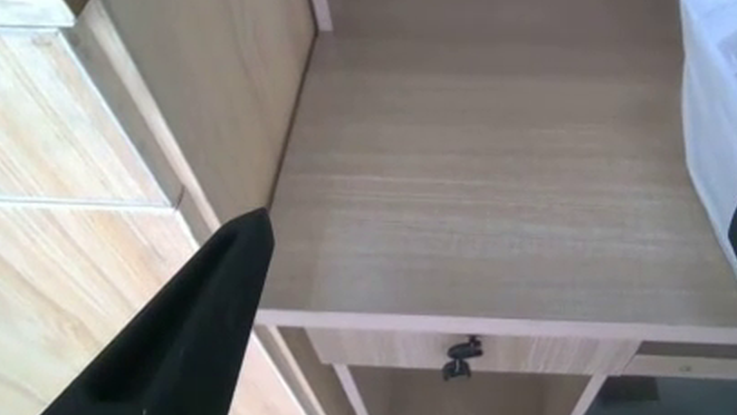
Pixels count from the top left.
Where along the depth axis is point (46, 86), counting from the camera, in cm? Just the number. 29.9
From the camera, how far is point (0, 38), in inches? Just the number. 11.0
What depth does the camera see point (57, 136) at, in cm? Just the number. 33.0
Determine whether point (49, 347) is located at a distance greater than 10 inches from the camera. Yes
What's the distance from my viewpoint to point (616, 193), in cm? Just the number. 47.3
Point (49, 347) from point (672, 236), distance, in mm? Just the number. 554
